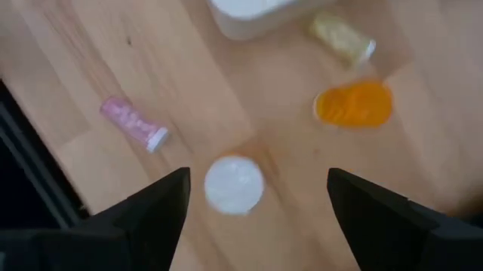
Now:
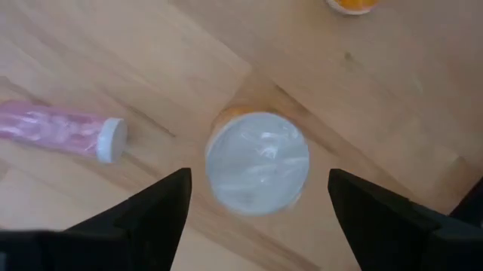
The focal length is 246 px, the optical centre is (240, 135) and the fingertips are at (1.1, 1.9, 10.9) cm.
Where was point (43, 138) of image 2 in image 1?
[120, 121]
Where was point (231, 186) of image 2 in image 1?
[217, 190]
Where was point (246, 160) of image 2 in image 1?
[230, 179]
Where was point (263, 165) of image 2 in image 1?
[238, 186]
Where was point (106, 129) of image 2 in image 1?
[158, 133]
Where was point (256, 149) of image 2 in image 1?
[237, 176]
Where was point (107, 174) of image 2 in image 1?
[145, 159]
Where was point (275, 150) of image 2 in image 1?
[246, 181]
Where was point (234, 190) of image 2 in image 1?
[219, 194]
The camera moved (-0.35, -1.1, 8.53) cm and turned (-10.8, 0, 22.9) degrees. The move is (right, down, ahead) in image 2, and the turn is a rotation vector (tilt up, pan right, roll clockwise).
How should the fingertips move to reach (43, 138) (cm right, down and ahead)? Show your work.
Same point in image 1: (120, 121)
Lens distortion: small
With the camera's turn undone = (120, 121) rotated by (10.8, 0, -22.9) degrees = (114, 124)
Shift in x = 114 - 43 = 71 px
Pixels from centre = 114 - 240 = -126 px
Depth = (focal length * move right - pixels from centre * move ahead) / shift = (246 * (-0.35) - (-126) * 8.53) / 71 = (-86.1 - (-1074.78)) / 71 = 988.68 / 71 = 13.9 cm
Right of the camera ~ -11.3 cm
Down from the camera ~ 0.2 cm
Offset = (right, down, depth) - fingertips = (-11.3, 0.2, 13.9) - (1.1, 1.9, 10.9) = (-12.4, -1.7, 3.0) cm
Between the fingers? no
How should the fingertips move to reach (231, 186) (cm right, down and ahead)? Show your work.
Same point in image 1: (217, 190)
Lens distortion: small
With the camera's turn undone = (217, 190) rotated by (10.8, 0, -22.9) degrees = (231, 148)
Shift in y = 148 - 186 = -38 px
Pixels from centre = 148 - 135 = 13 px
Depth = (focal length * move down - pixels from centre * move ahead) / shift = (246 * (-1.1) - 13 * 8.53) / (-38) = (-270.6 - 110.89) / (-38) = -381.49 / (-38) = 10.0 cm
Right of the camera = (x - centre x) * depth / focal length = (231 - 240) * 10.0 / 246 = -0.4 cm
Down from the camera = (y - centre y) * depth / focal length = (186 - 135) * 10.0 / 246 = 2.1 cm
Offset = (right, down, depth) - fingertips = (-0.4, 2.1, 10.0) - (1.1, 1.9, 10.9) = (-1.5, 0.2, -0.9) cm
Between the fingers? yes
